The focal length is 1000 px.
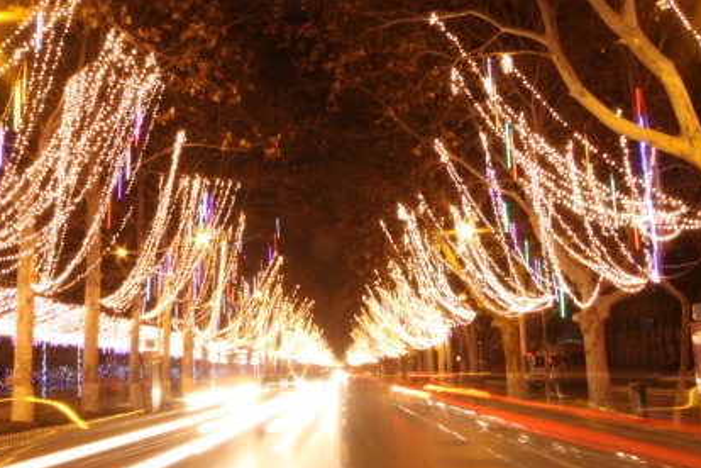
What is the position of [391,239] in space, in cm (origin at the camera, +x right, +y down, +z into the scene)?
(233, 30, 5907)

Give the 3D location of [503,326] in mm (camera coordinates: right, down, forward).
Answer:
(7990, 4832, 53934)

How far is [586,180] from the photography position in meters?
32.8

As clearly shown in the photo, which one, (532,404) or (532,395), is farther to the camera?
(532,395)

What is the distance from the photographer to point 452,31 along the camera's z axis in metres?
28.4

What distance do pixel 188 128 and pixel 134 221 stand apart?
6.32m

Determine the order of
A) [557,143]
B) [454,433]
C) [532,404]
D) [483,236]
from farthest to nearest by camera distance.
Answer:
[483,236]
[532,404]
[557,143]
[454,433]

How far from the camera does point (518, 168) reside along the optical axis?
3844 centimetres

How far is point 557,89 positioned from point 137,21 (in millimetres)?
17244

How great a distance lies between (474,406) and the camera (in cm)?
4186

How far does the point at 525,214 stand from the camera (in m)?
43.9

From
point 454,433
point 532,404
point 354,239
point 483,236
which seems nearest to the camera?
point 454,433

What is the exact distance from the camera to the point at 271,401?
1988 inches

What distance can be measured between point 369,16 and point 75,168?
1005 centimetres

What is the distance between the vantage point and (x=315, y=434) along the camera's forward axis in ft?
78.0

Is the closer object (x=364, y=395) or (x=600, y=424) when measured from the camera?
(x=600, y=424)

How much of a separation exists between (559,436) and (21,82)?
48.5 feet

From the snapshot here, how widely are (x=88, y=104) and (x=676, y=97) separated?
53.9 feet

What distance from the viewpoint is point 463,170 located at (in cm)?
4696

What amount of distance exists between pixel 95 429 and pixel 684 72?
21462 mm

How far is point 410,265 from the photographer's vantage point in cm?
6466

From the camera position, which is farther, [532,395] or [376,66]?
[532,395]

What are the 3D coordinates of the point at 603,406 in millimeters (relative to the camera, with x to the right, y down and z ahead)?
(8998, 6132, 36998)
